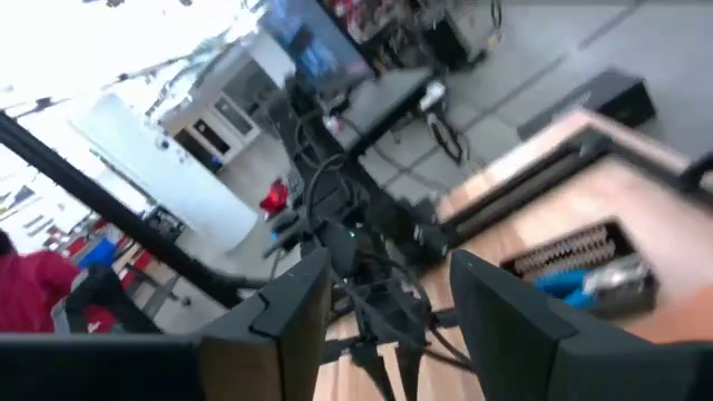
camera depth of the spot at pixel x=144, y=174 (m): 3.75
the spot at pixel x=436, y=103 camera distance (m): 3.44
measured depth of the spot at pixel x=146, y=20 (m): 3.95
the spot at pixel x=215, y=215 depth value (m): 4.12
nearest pick (the spot at pixel x=693, y=68, the spot at pixel x=566, y=39): spot at pixel x=693, y=68
depth at the spot at pixel x=505, y=115 (m): 2.59
the spot at pixel x=144, y=174 ↔ the spot at pixel x=215, y=215 distance (m): 0.84
Euclidean distance the spot at pixel x=505, y=115 to the spot at pixel x=693, y=68 (m): 1.02
